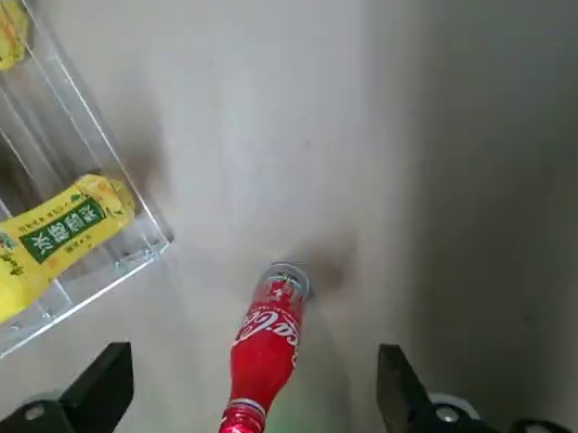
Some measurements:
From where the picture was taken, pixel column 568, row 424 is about 442 mm away.
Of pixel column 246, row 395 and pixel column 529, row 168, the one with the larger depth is pixel column 529, row 168.
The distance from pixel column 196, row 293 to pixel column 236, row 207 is 115 mm.
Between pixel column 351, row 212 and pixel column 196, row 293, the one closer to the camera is pixel column 351, row 212.
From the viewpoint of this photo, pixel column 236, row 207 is 406 mm away.
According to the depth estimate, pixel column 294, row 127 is 369 mm from the camera.
